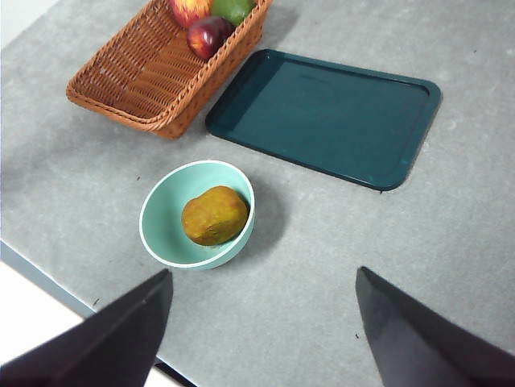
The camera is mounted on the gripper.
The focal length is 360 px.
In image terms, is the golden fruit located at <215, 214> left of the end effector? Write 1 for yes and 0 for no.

1

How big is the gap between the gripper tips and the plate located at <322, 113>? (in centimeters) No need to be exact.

I estimate 36 cm.

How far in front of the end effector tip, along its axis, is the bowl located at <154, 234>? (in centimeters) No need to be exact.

Around 23 cm forward.

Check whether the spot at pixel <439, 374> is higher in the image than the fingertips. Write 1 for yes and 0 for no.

0.

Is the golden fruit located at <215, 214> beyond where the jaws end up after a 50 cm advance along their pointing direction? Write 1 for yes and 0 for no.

0

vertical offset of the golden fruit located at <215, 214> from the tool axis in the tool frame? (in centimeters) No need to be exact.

Go 8 cm down.

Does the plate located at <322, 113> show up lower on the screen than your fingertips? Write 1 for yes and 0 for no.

0.

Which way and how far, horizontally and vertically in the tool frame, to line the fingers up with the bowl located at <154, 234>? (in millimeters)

You'd move 113 mm left and 104 mm down.

